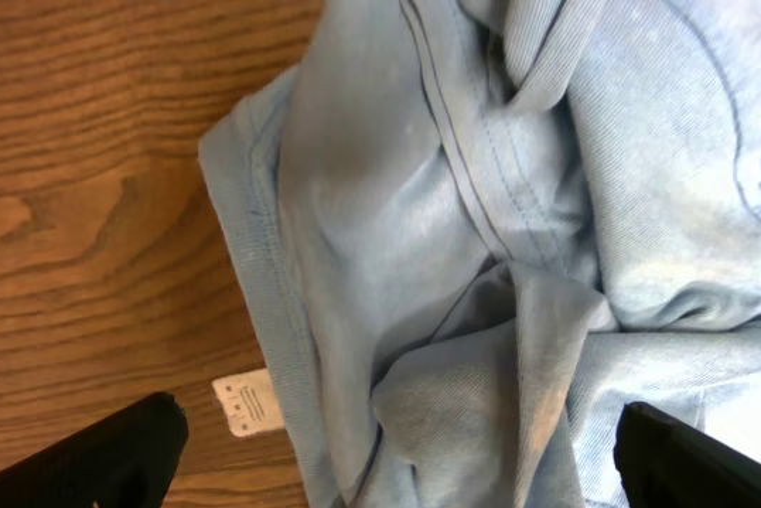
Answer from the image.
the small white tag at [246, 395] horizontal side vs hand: left
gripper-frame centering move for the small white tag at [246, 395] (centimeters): 5.9 left, 5.5 down
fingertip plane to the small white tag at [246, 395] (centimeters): 6.5
